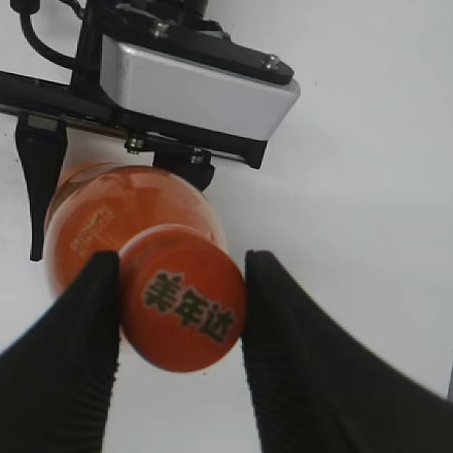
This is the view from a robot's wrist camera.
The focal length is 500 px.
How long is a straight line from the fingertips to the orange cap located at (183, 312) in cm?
about 1.3 cm

